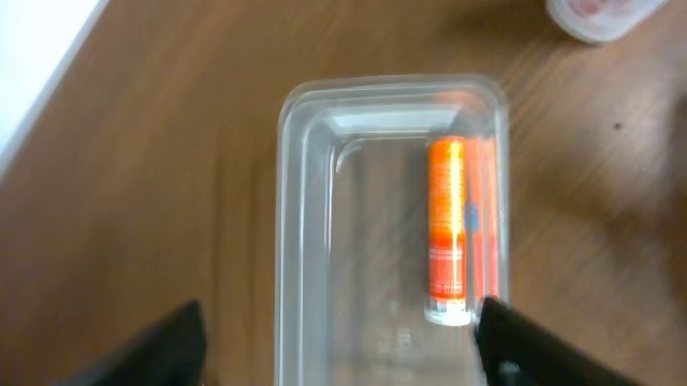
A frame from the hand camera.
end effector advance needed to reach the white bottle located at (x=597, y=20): 23.1 cm.
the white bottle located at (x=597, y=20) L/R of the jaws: Right.
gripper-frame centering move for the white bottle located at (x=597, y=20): Right 19.7 cm, up 7.5 cm.
